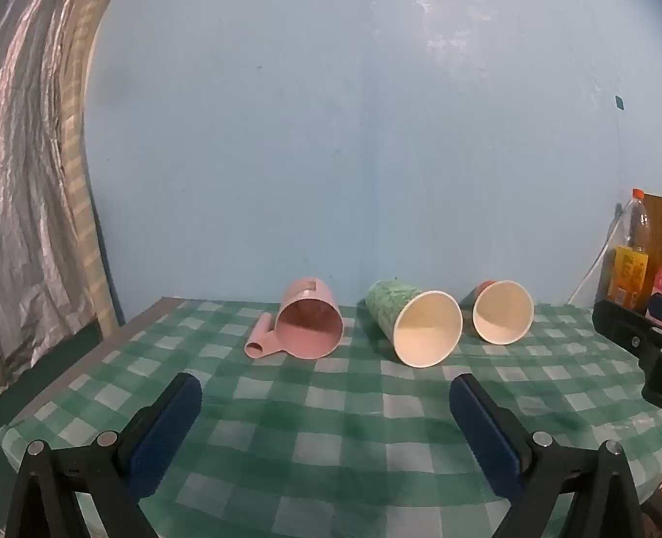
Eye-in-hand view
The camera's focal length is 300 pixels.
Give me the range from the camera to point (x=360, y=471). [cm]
around 17.1 cm
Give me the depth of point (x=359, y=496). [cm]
around 15.0 cm
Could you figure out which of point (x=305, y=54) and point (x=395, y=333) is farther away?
point (x=305, y=54)
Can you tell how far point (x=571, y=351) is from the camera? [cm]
around 30.6 cm
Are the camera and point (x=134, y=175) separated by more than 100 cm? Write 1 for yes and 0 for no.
0
